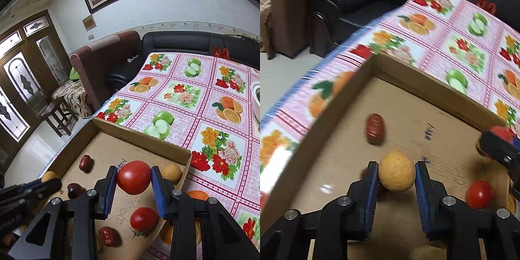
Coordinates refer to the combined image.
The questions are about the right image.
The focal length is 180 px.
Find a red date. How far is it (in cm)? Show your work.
Location: (375, 128)
Endpoints: (374, 145), (376, 113)
Apparent span = sqrt((376 - 374)**2 + (145 - 113)**2) = 32 px
Actual span ~ 3.4 cm
Depth = focal length * actual span / apparent span = 180 * 3.4 / 32 = 19.1 cm
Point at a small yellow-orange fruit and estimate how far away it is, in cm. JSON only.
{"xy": [396, 171], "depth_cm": 10.8}
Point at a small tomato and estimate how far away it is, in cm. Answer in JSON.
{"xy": [479, 193], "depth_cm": 16.3}
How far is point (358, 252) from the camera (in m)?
0.127
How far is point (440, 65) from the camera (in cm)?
28.8
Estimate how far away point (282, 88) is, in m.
1.061
